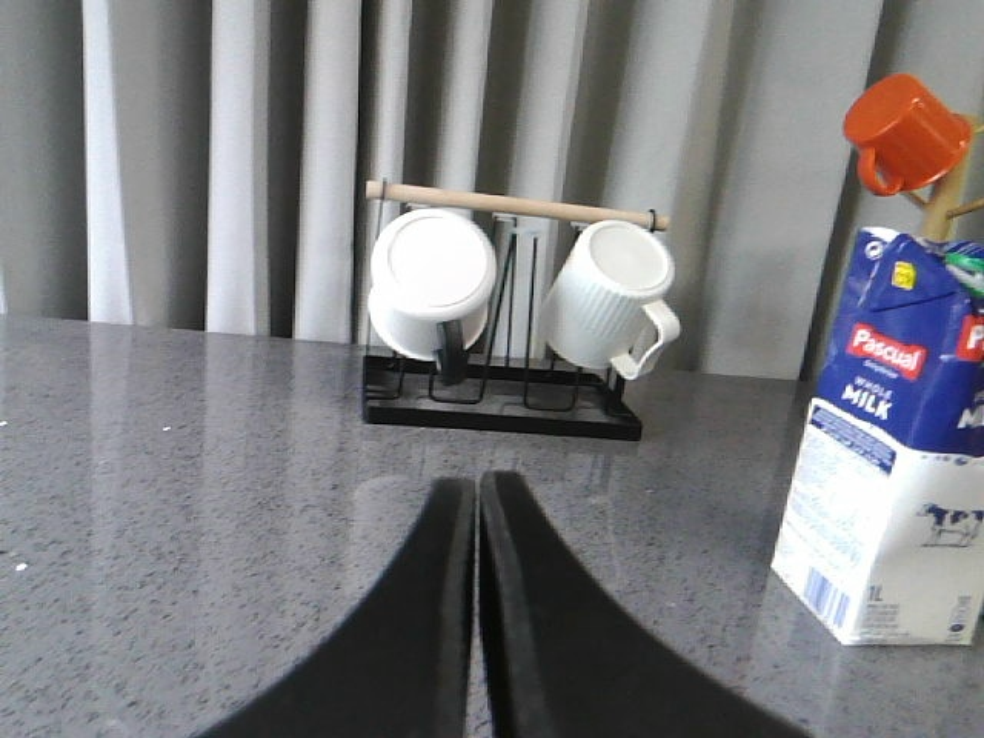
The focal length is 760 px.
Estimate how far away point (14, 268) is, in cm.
71.1
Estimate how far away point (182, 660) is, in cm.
30.9
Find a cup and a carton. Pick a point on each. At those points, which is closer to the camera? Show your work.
Cup: at (603, 303), depth ~ 54.8 cm
Carton: at (880, 546), depth ~ 36.1 cm
Comparison: 36.1 < 54.8
Closer: carton
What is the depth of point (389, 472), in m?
0.496
